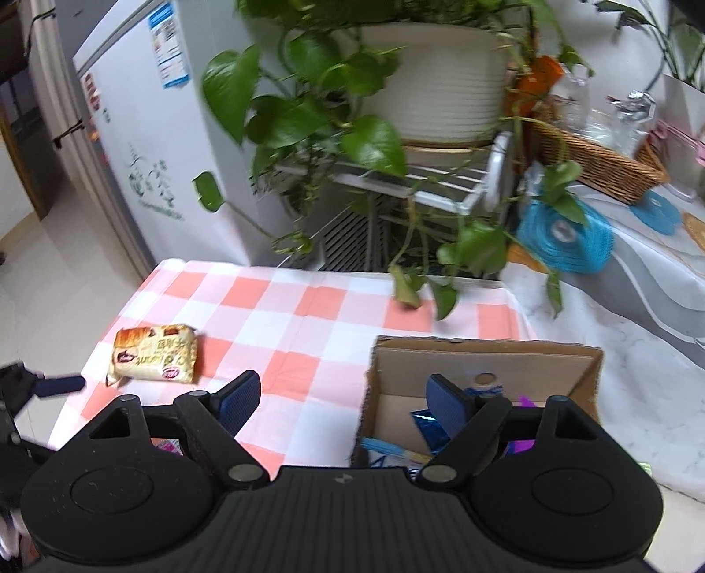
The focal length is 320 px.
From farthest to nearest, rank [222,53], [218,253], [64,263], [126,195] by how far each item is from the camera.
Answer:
[64,263]
[126,195]
[218,253]
[222,53]

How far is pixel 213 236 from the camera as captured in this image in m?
0.473

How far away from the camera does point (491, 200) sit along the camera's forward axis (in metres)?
0.276

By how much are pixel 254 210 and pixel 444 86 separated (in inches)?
11.60

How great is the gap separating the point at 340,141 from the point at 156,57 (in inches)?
10.79

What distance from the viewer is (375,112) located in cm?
26.5

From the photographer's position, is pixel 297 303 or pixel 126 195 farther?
pixel 126 195

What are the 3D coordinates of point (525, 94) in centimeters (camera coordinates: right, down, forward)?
(19.8, -22.4, 26.1)

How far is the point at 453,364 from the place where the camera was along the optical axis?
239 mm

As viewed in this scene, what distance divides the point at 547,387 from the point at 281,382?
25.3cm

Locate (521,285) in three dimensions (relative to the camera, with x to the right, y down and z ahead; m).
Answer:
(0.225, -0.020, 0.371)

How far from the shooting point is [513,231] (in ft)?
1.078

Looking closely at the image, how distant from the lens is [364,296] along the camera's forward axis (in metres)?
0.403

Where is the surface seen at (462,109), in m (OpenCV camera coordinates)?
(0.109, -0.176, 0.248)

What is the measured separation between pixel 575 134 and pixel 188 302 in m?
0.531

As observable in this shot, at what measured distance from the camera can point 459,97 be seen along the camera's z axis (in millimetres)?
239

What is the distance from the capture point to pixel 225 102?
21.4 centimetres

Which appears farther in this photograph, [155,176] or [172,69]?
[155,176]

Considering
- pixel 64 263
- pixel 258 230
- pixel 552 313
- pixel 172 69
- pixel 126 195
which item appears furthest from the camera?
pixel 64 263

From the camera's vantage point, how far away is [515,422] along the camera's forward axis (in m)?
0.080

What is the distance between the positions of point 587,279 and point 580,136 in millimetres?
162

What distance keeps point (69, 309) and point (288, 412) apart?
44.09 inches

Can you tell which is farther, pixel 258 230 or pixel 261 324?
pixel 258 230
